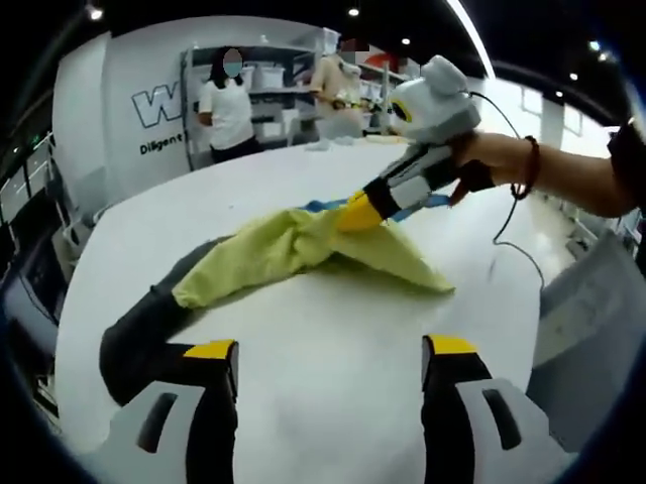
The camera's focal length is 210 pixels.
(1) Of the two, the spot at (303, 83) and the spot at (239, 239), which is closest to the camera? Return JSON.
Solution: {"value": "spot at (239, 239)"}
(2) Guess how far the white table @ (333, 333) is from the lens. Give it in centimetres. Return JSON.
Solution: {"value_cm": 19.7}
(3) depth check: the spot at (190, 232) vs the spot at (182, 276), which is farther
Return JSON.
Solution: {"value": "spot at (190, 232)"}
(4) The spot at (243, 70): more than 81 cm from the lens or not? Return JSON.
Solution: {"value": true}
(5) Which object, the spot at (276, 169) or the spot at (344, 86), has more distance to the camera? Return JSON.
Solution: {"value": "spot at (344, 86)"}
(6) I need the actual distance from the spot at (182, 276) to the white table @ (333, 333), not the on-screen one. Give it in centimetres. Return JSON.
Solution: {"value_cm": 22.3}
